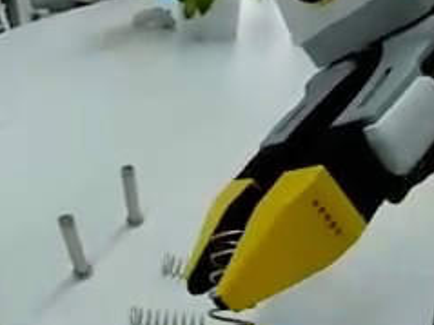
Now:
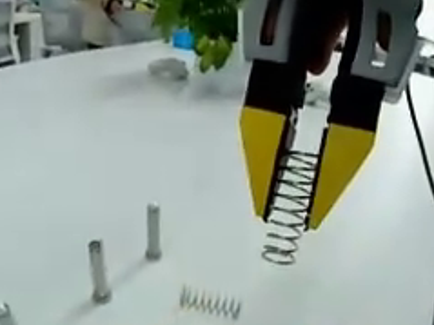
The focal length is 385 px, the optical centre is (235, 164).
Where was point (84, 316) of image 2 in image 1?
[66, 295]
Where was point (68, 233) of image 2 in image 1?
[45, 207]
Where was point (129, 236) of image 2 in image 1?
[109, 203]
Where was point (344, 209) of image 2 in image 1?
hidden
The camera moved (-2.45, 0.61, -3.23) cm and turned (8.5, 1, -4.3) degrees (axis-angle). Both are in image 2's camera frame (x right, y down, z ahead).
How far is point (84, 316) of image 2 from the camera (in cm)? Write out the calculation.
In image 1: (66, 295)
Lens distortion: too large to triangulate
Estimated depth: about 27.7 cm
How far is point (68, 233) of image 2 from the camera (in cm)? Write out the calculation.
In image 1: (45, 207)
Lens distortion: too large to triangulate
Estimated depth: about 37.1 cm
